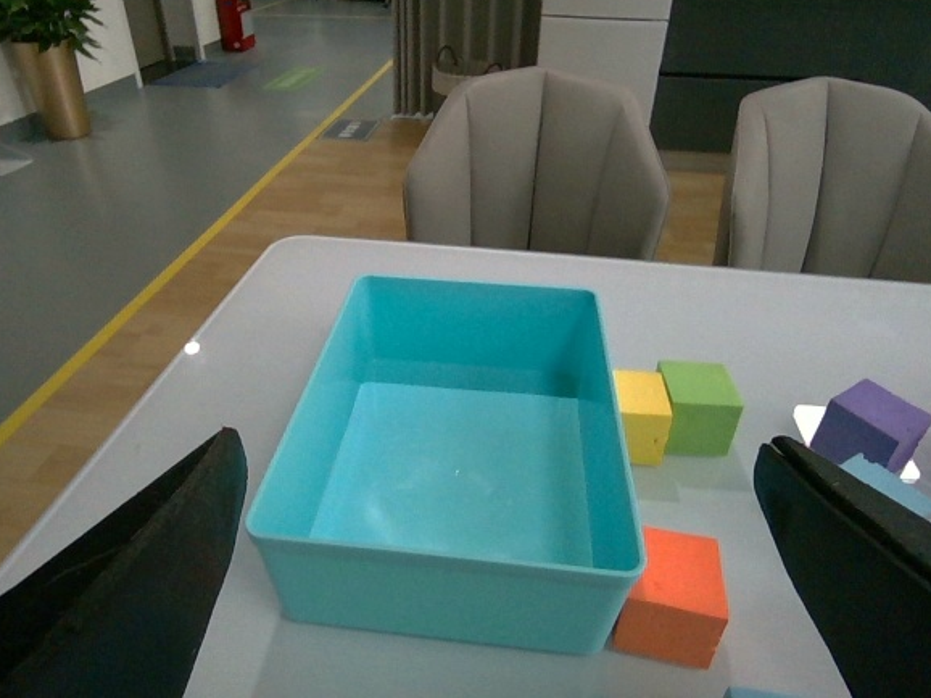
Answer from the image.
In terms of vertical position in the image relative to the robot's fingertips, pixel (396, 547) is further down.
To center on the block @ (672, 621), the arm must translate right.
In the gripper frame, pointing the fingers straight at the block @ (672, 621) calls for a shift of 13.8 cm to the right and 29.3 cm down.
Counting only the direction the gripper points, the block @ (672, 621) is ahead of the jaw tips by 17.4 cm.
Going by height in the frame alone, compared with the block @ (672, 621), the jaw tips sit higher.
